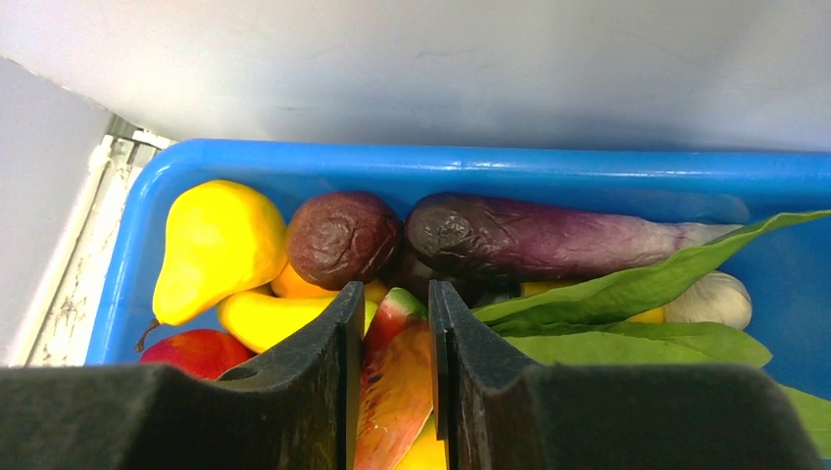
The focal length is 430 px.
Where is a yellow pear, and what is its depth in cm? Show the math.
Pixel: (226, 258)
Edge pixels: (161, 268), (278, 212)
Span in pixels = √((278 − 161)² + (268 − 212)²) = 130 px
Physical span ≈ 7.1 cm
Distance from the camera = focal length × physical span / span in pixels = 430 × 7.1 / 130 = 23.5 cm
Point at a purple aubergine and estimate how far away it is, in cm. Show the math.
Pixel: (489, 239)
Edge pixels: (567, 277), (574, 210)
Span in pixels = √((574 − 567)² + (277 − 210)²) = 67 px
Physical span ≈ 3.4 cm
Distance from the camera = focal length × physical span / span in pixels = 430 × 3.4 / 67 = 21.8 cm
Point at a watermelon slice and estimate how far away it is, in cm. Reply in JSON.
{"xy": [396, 372], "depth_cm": 13.9}
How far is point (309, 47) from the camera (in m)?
0.205
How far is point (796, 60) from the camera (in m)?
0.133
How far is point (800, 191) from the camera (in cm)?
17.7
